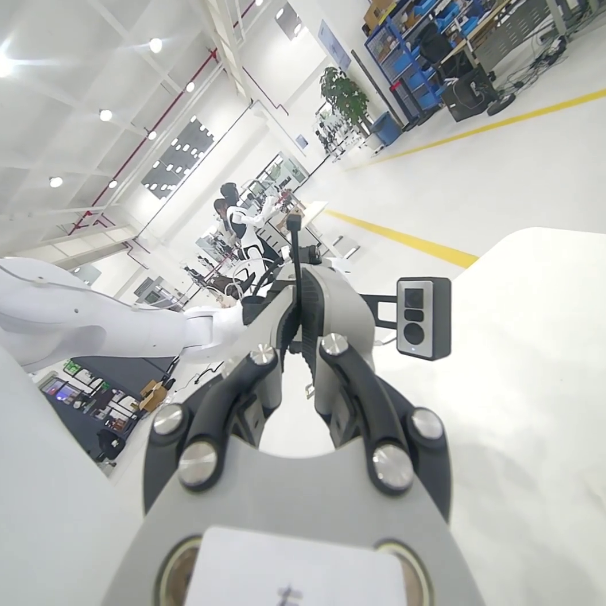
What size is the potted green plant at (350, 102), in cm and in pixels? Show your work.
Real size ≈ 117.8 cm
Edges: (321, 75), (369, 120)
Apparent size = √((369 − 321)² + (120 − 75)²) = 66 px
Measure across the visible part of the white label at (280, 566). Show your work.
Real size ≈ 3.6 cm
Edges: (195, 566), (400, 566)
Apparent size = 400 − 195 = 205 px
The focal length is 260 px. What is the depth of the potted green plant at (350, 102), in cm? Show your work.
Depth = focal length × real size / apparent size = 260 × 117.8 / 66 = 464.1 cm
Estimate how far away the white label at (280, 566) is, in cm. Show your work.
Depth = focal length × real size / apparent size = 260 × 3.6 / 205 = 4.6 cm
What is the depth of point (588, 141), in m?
1.536
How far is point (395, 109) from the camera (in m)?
4.560
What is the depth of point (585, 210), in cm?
125.5
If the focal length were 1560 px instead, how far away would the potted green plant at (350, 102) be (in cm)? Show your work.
Depth = focal length × real size / apparent size = 1560 × 117.8 / 66 = 2784.4 cm
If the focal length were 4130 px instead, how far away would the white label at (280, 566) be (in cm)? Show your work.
Depth = focal length × real size / apparent size = 4130 × 3.6 / 205 = 72.5 cm
